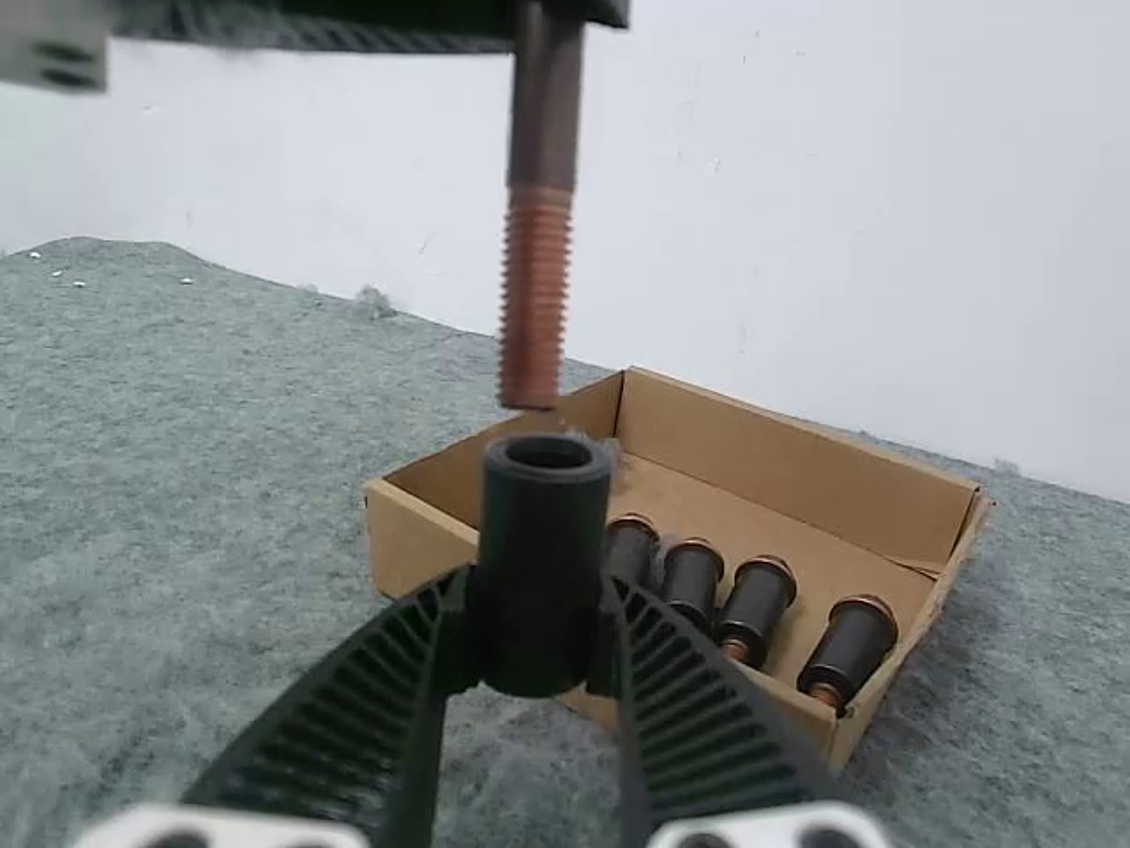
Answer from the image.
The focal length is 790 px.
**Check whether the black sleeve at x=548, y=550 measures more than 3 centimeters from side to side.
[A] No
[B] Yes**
[A]

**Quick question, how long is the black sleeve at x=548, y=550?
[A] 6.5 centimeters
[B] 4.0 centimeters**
[B]

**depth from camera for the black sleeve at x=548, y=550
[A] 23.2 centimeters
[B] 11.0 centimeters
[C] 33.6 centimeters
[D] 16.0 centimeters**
[B]

